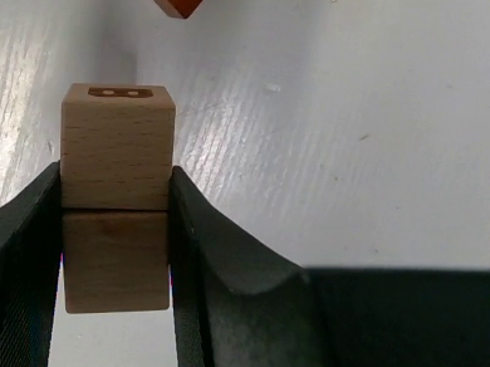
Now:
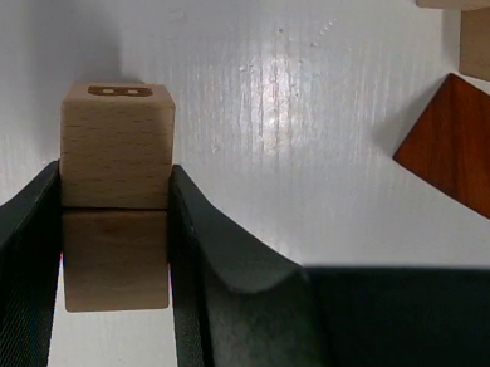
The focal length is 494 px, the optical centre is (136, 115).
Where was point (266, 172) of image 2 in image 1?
out of view
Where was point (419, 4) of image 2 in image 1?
out of view
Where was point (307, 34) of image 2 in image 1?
out of view
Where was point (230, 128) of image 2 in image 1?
out of view
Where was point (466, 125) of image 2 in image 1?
out of view
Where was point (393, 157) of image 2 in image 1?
out of view
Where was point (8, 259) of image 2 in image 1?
on the gripper
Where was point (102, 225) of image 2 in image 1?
moved
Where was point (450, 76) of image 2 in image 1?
out of view
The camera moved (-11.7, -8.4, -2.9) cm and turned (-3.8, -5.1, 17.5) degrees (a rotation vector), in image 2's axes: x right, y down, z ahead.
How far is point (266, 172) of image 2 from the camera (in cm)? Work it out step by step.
Same point in image 1: out of view, so can't triangulate
Estimated depth ≈ 20.4 cm
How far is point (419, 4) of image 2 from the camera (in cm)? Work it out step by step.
Same point in image 1: out of view, so can't triangulate
Estimated depth ≈ 18.7 cm
